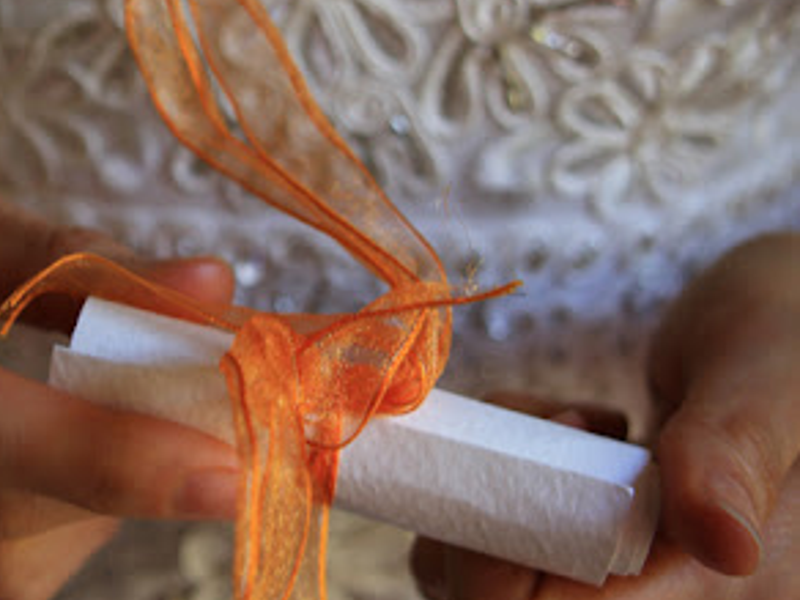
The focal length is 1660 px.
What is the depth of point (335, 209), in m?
0.324
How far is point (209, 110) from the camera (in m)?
0.325
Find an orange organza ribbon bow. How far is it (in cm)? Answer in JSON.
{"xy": [278, 417], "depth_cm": 28.1}
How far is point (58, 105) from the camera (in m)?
0.396
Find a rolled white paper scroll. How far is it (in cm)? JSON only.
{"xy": [401, 453], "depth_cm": 28.8}
